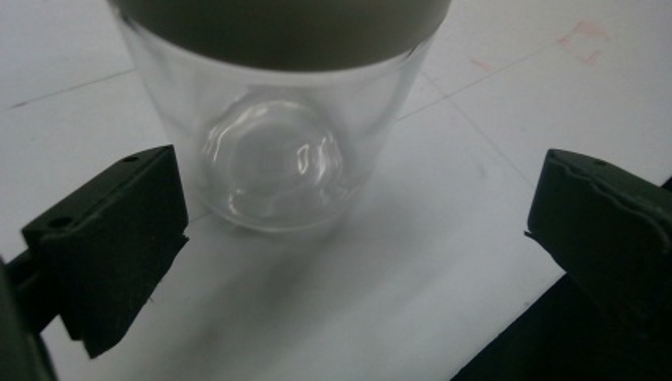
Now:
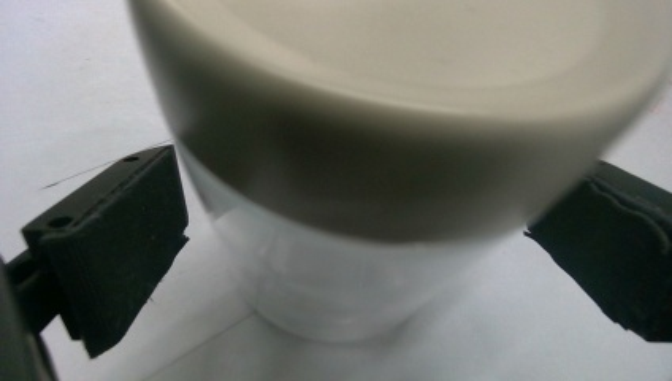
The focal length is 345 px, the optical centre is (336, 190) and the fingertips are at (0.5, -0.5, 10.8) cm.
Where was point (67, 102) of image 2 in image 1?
[32, 31]
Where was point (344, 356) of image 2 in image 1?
[298, 247]
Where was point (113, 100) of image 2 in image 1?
[79, 32]
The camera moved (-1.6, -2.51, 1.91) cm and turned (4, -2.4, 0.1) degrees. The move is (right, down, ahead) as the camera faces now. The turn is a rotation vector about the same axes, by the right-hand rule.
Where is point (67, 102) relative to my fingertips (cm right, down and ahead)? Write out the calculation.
Same point in image 1: (32, 31)
Lens distortion: small
Without the rotation = (32, 31) rotated by (-4, 2.4, -0.1) degrees = (65, 65)
Disparity in y = 65 - 102 = -37 px
Pixels from centre = 65 - 190 = -125 px
Depth = (focal length * move down - pixels from centre * move ahead) / disparity = (345 * (-2.51) - (-125) * 1.91) / (-37) = (-865.95 - (-238.75)) / (-37) = -627.2 / (-37) = 17.0 cm
Right of the camera ~ -13.4 cm
Down from the camera ~ -4.4 cm
Offset = (right, down, depth) - fingertips = (-13.4, -4.4, 17.0) - (0.5, -0.5, 10.8) = (-13.9, -3.9, 6.2) cm
Would closing now pinch that exact spot? no
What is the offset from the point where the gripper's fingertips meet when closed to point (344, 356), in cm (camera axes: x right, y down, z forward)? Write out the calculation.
Same point in image 1: (298, 247)
Lens distortion: small
Without the rotation = (298, 247) rotated by (-4, 2.4, -0.1) degrees = (312, 272)
Disparity in y = 272 - 356 = -84 px
Pixels from centre = 272 - 190 = 82 px
Depth = (focal length * move down - pixels from centre * move ahead) / disparity = (345 * (-2.51) - 82 * 1.91) / (-84) = (-865.95 - 156.62) / (-84) = -1022.57 / (-84) = 12.2 cm
Right of the camera = (x - centre x) * depth / focal length = (344 - 336) * 12.2 / 345 = 0.3 cm
Down from the camera = (y - centre y) * depth / focal length = (356 - 190) * 12.2 / 345 = 5.9 cm
Offset = (right, down, depth) - fingertips = (0.3, 5.9, 12.2) - (0.5, -0.5, 10.8) = (-0.2, 6.4, 1.4) cm
Would closing now pinch that exact spot? no
